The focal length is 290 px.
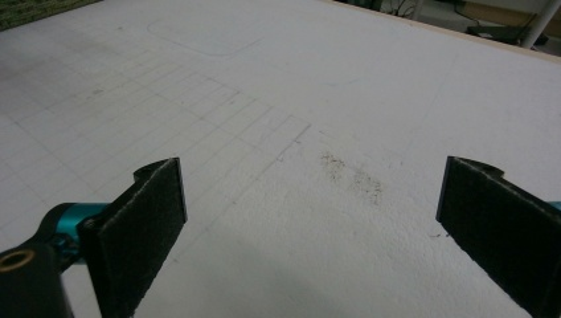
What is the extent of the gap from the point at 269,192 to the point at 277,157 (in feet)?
0.109

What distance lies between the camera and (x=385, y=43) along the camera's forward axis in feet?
1.140

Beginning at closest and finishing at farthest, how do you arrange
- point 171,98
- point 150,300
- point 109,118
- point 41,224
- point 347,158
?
point 41,224, point 150,300, point 347,158, point 109,118, point 171,98

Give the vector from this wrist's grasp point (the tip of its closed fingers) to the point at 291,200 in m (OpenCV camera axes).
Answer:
(-0.001, 0.019, 0.076)

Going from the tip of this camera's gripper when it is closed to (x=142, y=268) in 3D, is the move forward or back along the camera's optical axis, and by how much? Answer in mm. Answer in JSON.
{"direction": "back", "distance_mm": 43}

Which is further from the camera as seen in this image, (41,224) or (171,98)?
(171,98)

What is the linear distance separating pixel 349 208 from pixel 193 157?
0.385ft

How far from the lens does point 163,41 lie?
1.117 ft

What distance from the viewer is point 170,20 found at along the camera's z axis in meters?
0.384

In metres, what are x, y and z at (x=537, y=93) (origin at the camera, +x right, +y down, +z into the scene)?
(0.254, -0.065, 0.281)

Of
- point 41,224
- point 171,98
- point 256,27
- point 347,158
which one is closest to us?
point 41,224

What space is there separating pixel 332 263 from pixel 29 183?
0.206m

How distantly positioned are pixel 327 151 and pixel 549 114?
0.703 ft

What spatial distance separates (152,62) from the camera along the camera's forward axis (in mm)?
306

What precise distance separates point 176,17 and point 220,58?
0.452 feet

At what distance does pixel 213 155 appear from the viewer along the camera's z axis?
0.214 meters

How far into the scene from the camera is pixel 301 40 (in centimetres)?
34.9

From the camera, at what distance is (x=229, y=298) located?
146 millimetres

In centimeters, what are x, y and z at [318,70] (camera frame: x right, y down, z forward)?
(4.0, -9.3, 30.0)

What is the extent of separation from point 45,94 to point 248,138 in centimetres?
19.8

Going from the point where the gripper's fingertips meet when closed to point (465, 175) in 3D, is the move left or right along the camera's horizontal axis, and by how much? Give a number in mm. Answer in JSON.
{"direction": "right", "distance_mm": 46}

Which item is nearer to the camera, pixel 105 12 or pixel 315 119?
pixel 315 119

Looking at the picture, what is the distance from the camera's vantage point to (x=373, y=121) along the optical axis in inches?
9.66

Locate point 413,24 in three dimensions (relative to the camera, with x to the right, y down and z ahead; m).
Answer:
(0.183, -0.185, 0.390)

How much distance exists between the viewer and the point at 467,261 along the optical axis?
16.3 centimetres

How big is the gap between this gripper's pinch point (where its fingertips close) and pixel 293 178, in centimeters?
8.9

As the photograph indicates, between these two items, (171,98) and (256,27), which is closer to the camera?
(171,98)
